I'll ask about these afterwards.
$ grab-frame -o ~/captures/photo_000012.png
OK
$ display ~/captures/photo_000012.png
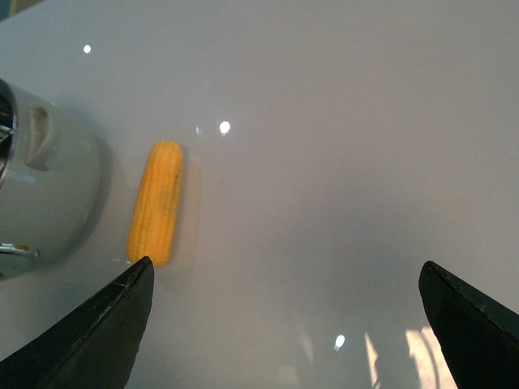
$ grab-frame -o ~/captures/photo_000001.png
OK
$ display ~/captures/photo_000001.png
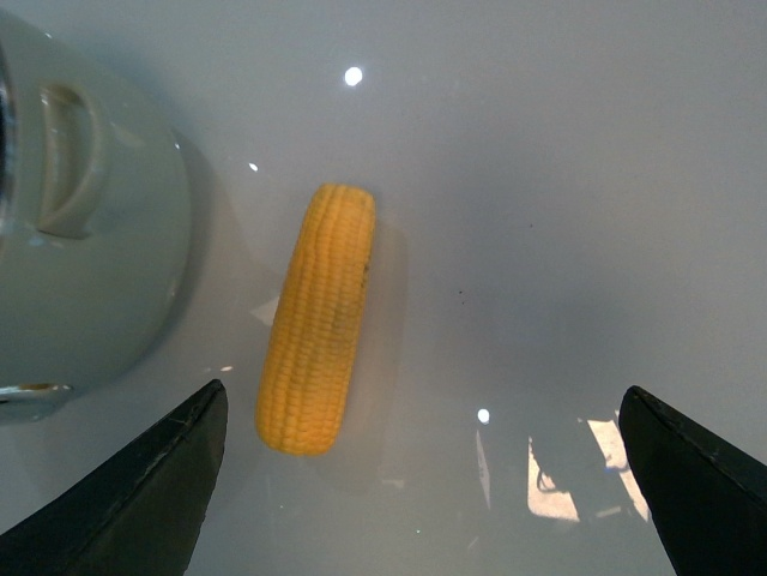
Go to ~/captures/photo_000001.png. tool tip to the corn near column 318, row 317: 16 cm
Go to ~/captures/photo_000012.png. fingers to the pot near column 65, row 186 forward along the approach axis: 27 cm
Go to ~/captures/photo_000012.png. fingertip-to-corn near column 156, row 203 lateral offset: Left by 13 cm
